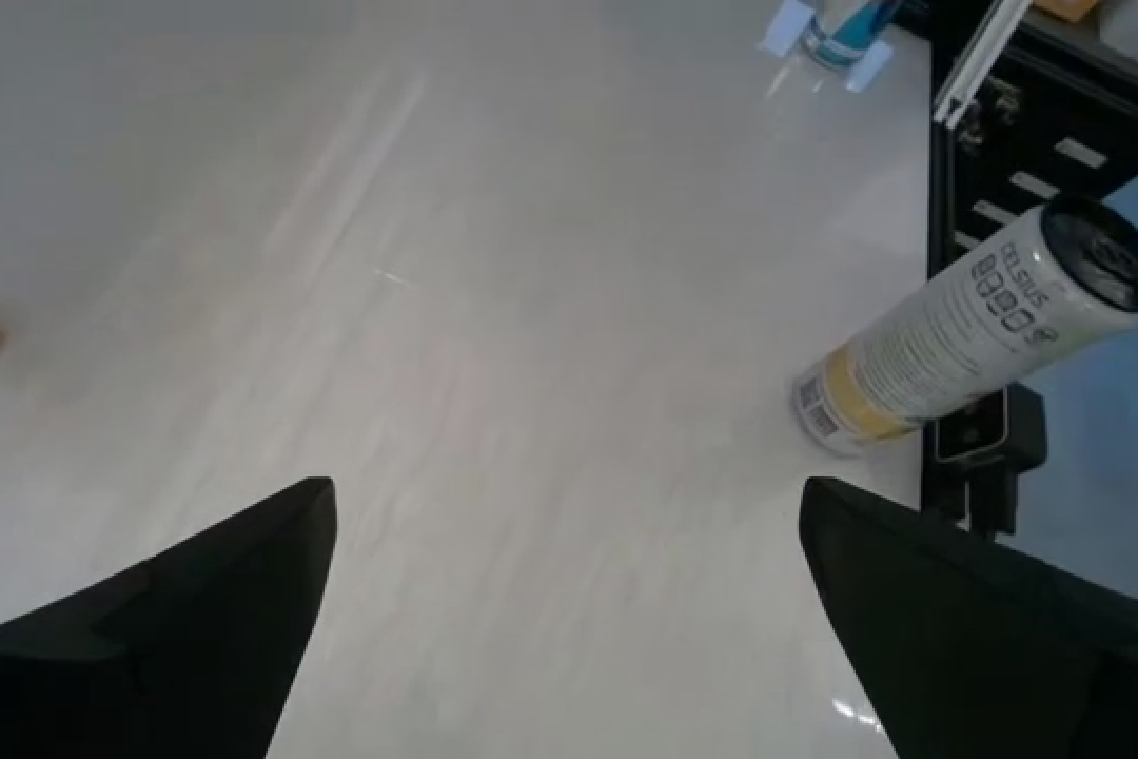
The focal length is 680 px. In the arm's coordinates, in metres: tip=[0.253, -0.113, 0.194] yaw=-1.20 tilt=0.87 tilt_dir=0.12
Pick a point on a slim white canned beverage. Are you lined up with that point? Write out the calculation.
Slim white canned beverage: pixel (1063, 281)
Going straight down, the gripper lands at: (386, 652)
Error right in the picture ≈ 0.217 m
Error up in the picture ≈ 0.116 m
Picture right, in the arm's axes = (cos(yaw), sin(yaw)) = (cos(-1.20), sin(-1.20)) = (0.362, -0.932)
Picture up, in the arm's axes = (-sin(yaw), cos(yaw)) = (0.932, 0.362)
Move = error right * picture right + error up * picture up = 0.217 * (0.362, -0.932) + 0.116 * (0.932, 0.362) = (0.187, -0.160) m
Target = tip + move = (0.253, -0.113) + (0.187, -0.160) = (0.440, -0.273) m
Length of the move = sqrt(0.187^2 + (-0.160)^2) = 0.246 m
Lined up (within 0.02 m)? 0.246 >= 0.02, so no
